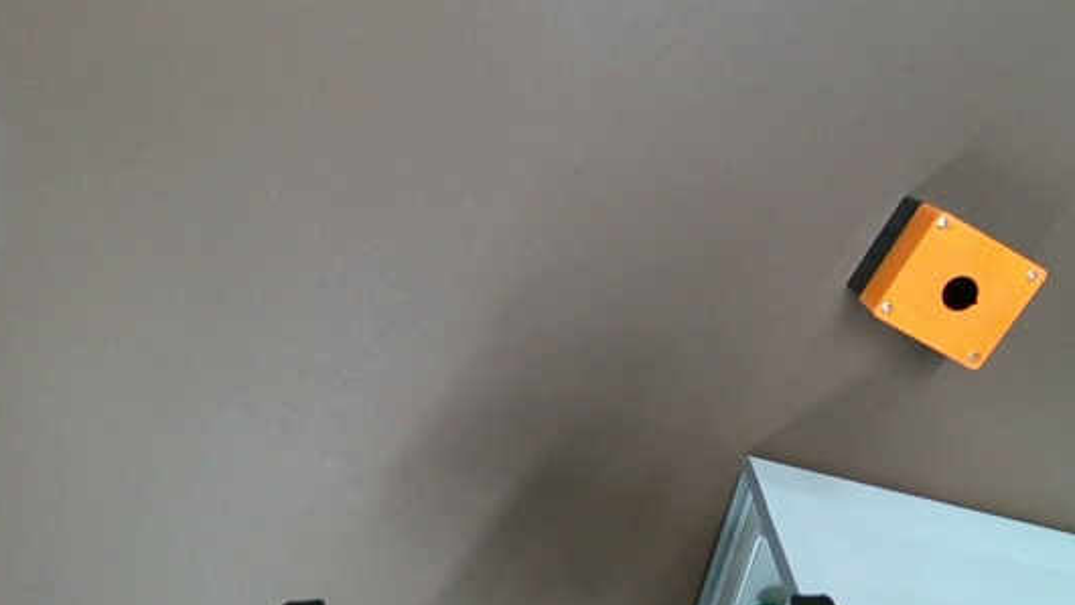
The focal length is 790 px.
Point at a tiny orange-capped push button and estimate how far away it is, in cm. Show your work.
Location: (942, 281)
Edges: (874, 242), (1012, 323)
Apparent span = sqrt((1012 - 874)**2 + (323 - 242)**2) = 160 px
True span ~ 9.8 cm
Distance from the camera = focal length * true span / apparent span = 790 * 9.8 / 160 = 48.4 cm
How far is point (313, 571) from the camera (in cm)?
60.7
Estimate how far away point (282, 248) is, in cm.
52.5
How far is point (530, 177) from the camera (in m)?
0.507
